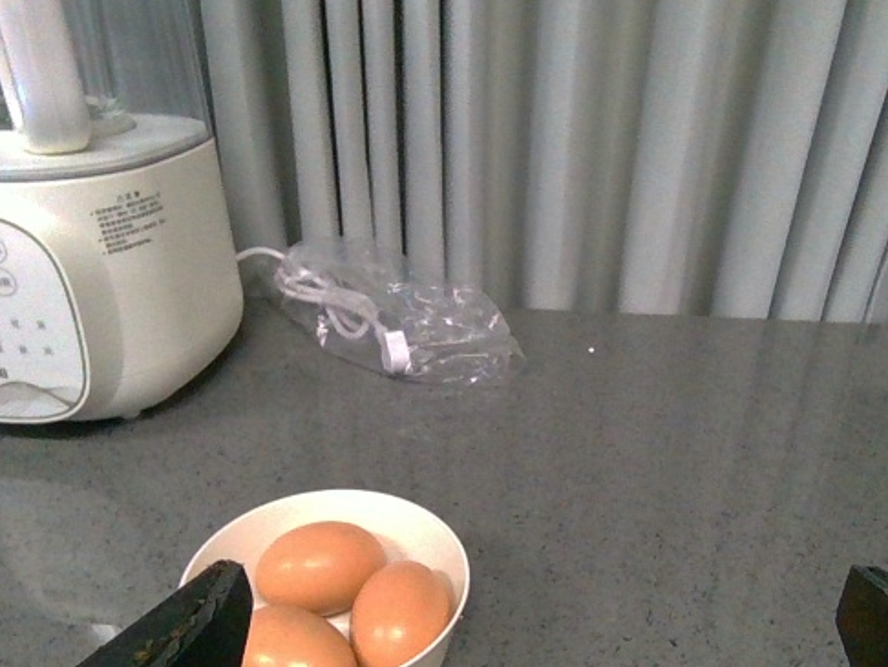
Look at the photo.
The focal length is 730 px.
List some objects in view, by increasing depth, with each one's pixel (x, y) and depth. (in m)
1. brown egg: [320, 569], 0.316 m
2. clear plastic bag: [362, 302], 0.609 m
3. white power cord: [351, 313], 0.615 m

